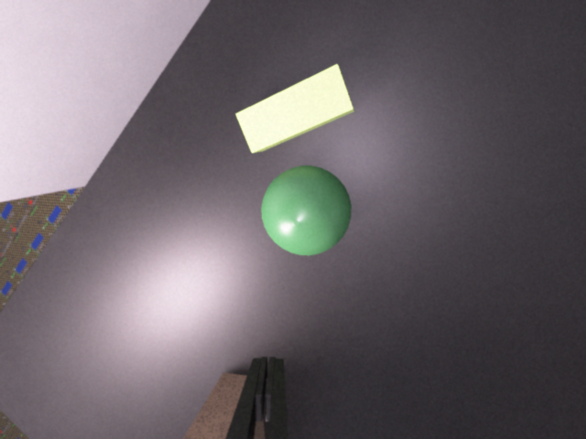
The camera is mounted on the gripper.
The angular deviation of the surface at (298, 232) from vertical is 78 degrees.
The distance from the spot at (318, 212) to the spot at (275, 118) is 9.0 centimetres.
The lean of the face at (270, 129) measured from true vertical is 90 degrees.
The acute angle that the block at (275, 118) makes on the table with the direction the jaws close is 23 degrees.
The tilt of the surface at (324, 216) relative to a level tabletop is 34 degrees.
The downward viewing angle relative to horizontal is 69 degrees.
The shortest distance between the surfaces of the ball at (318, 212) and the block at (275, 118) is 2.5 centimetres.
